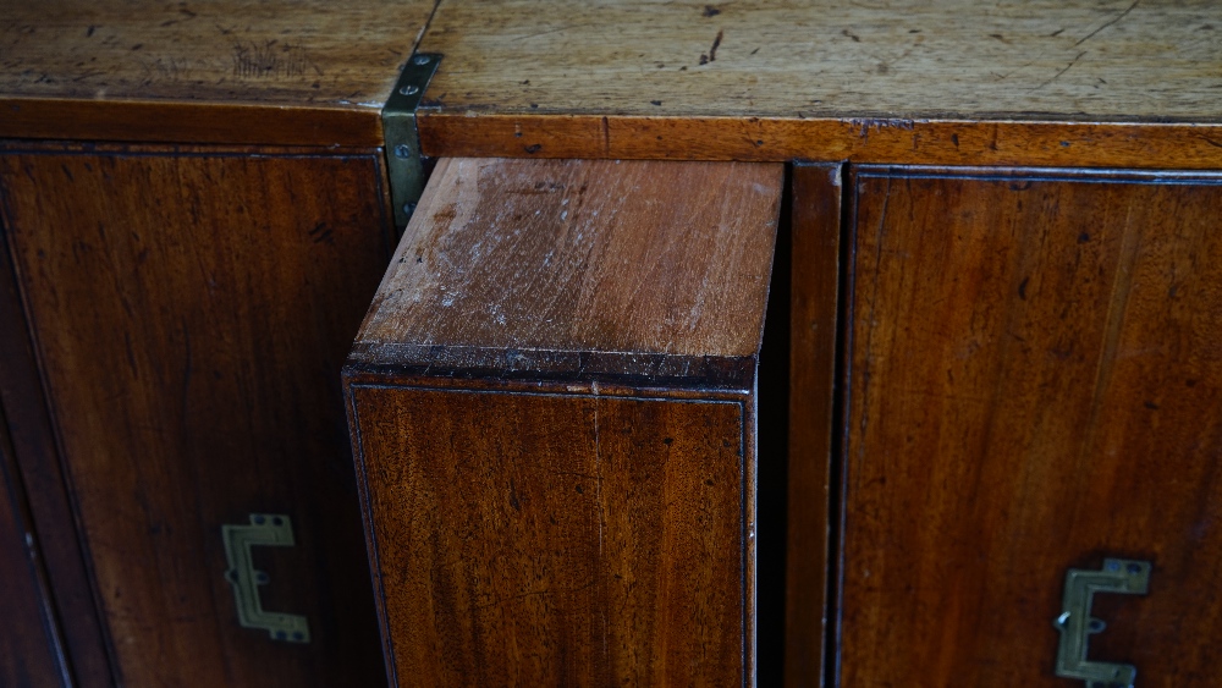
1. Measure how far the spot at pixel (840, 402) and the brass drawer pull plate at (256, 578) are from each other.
Around 39.0 cm, point to point.
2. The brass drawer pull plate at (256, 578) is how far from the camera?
Looks like 110.4 cm.
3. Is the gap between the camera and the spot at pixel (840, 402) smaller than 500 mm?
No
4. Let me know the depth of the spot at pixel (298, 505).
That's 107.5 cm.
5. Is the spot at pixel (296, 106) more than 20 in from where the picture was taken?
Yes
